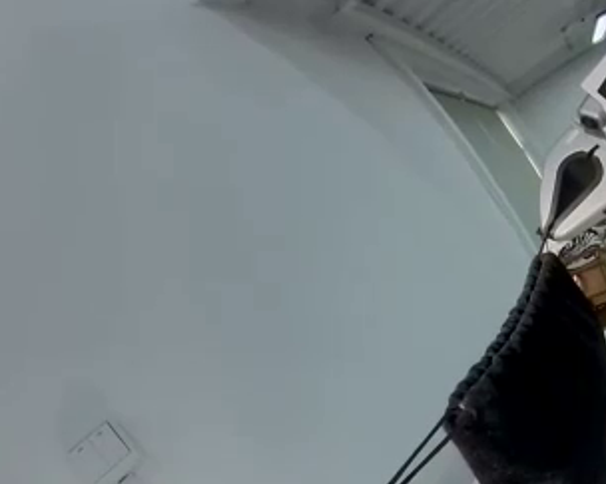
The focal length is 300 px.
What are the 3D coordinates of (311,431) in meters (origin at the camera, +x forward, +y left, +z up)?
(0.485, -0.003, -0.348)

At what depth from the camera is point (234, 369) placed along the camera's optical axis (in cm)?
50.3

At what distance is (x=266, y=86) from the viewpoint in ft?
3.299

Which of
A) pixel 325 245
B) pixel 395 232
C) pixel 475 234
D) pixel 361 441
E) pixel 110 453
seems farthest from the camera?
pixel 475 234

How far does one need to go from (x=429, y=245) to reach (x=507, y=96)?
4872mm

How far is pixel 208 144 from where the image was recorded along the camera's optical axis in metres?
0.760

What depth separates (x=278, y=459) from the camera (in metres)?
0.435

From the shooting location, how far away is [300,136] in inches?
37.18

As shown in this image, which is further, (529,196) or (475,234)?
(529,196)

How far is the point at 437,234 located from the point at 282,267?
673mm

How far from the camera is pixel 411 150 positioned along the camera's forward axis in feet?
4.297

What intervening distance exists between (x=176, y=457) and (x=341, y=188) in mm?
778

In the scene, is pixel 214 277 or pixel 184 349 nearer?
pixel 184 349

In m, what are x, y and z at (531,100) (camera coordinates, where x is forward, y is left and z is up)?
(3.925, -3.334, 2.514)

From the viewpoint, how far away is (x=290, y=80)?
3.602ft

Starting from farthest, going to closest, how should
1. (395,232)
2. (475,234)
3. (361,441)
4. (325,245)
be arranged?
(475,234), (395,232), (325,245), (361,441)

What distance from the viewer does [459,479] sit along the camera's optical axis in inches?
20.26

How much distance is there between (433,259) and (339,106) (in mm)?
682

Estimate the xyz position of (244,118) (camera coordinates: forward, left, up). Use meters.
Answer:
(0.870, 0.167, 0.343)

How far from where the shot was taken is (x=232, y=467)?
40.4 centimetres

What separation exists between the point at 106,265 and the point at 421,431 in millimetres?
750

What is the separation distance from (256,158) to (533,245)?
5.655ft

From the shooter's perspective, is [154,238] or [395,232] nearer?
[154,238]
